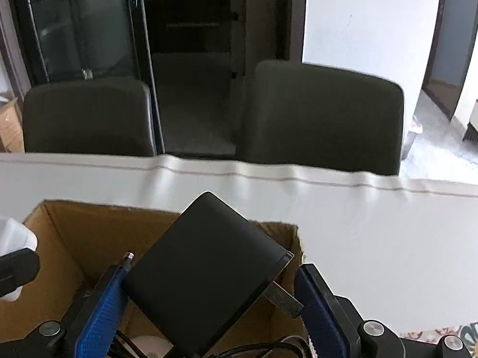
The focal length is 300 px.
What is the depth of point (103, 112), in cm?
56.9
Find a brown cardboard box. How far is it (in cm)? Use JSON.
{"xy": [1, 132], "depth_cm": 143.2}
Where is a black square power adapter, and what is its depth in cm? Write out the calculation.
Location: (213, 263)
Edges: (155, 326), (250, 223)
Size in the image = √((250 − 155)² + (326 − 223)²) = 140 px
Real size ≈ 5.0 cm
Depth = focal length × real size / size in the image = 300 × 5.0 / 140 = 10.7 cm
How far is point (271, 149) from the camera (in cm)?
66.7
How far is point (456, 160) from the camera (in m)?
1.693
